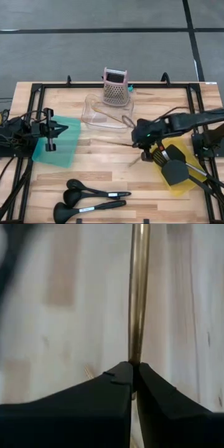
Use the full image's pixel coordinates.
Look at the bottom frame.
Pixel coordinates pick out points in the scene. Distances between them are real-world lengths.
(1) How far do you reckon pixel (109, 376) is from pixel (18, 344)?
Solution: I'd say 230 millimetres.
(2) Estimate how far from the lens pixel (182, 398) is.
Solution: Close to 67 millimetres.
(3) how far away is pixel (109, 376) from the camera in this shot
Solution: About 83 millimetres from the camera.
(4) Is pixel (188, 329) more than 500 millimetres from where the picture was taken?
Solution: No.
(5) Could you work out the distance between pixel (112, 246) and pixel (182, 252)?
Solution: 101 millimetres
(6) Range to pixel (112, 246)?
Solution: Roughly 299 millimetres.
(7) How far from pixel (182, 398) is pixel (73, 237)?
Solution: The distance is about 308 millimetres.
(8) At what distance from the camera does pixel (73, 237) appear?
Solution: It's 309 millimetres away.
